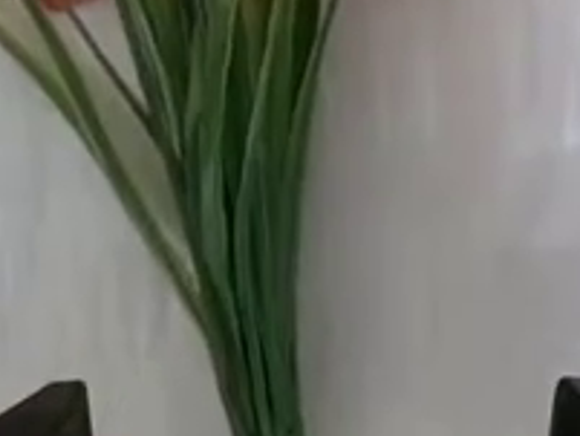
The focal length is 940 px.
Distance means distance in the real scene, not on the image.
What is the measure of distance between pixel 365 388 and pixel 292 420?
0.020m

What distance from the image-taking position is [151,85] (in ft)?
0.608

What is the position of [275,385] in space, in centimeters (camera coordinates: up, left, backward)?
(-3.4, 0.3, -18.9)

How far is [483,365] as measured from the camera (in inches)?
7.88

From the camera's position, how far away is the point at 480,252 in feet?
0.656

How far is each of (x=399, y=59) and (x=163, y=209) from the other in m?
0.060

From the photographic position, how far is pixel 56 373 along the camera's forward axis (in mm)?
213

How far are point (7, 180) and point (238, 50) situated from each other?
0.070m

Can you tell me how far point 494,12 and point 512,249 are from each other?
0.049m

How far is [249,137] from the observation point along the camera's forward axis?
0.178m

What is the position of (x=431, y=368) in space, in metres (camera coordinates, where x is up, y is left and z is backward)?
(-0.033, -0.030, -0.202)

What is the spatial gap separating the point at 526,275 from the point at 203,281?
0.068 meters

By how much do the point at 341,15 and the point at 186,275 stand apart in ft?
0.213

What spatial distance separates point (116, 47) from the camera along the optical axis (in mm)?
205

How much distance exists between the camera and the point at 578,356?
0.648 ft

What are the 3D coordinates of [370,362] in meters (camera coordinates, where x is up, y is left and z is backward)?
(-0.032, -0.017, -0.203)

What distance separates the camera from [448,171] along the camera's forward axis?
200mm

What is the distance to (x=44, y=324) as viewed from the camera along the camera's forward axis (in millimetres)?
213
